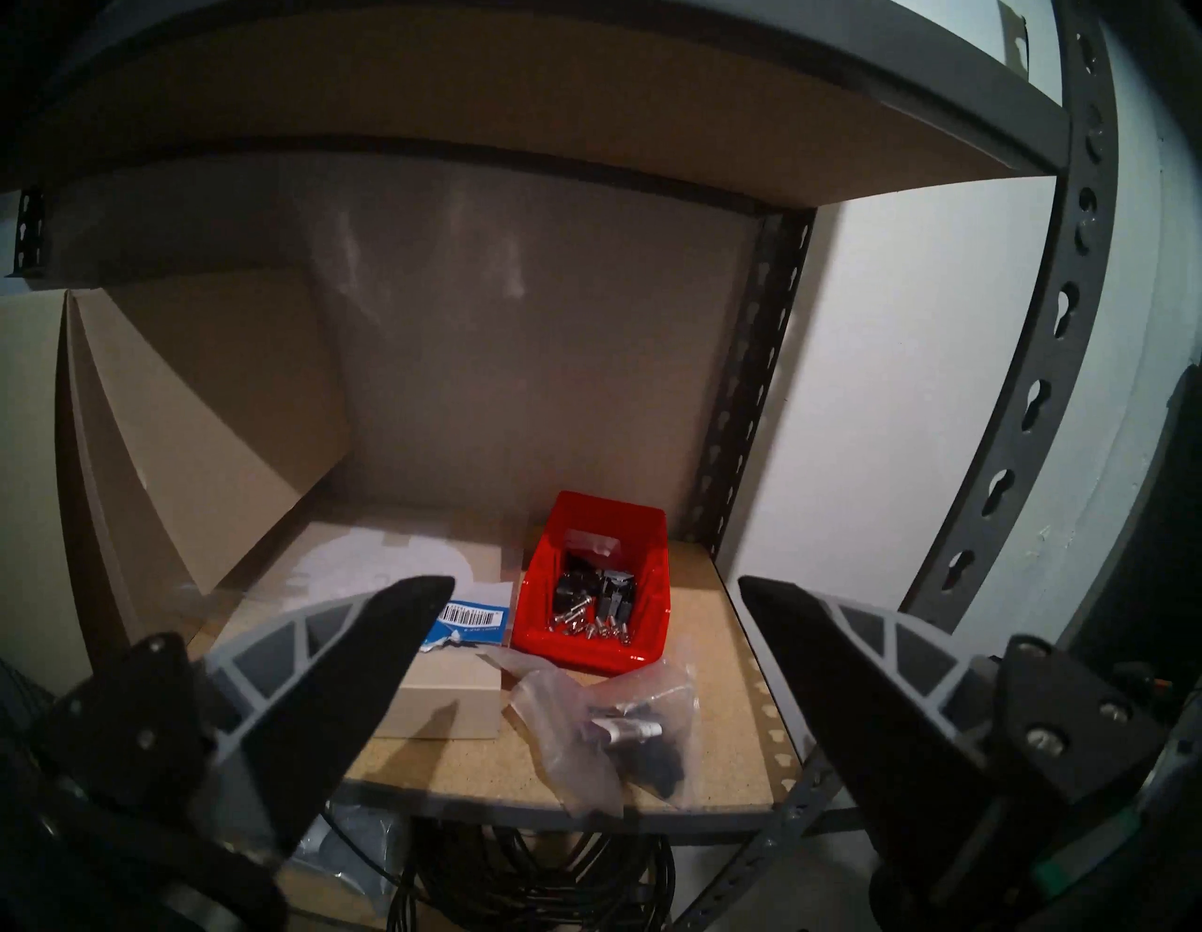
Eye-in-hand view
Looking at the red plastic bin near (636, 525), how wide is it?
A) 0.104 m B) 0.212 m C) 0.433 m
A)
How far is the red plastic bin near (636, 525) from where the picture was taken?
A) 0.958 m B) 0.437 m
B)
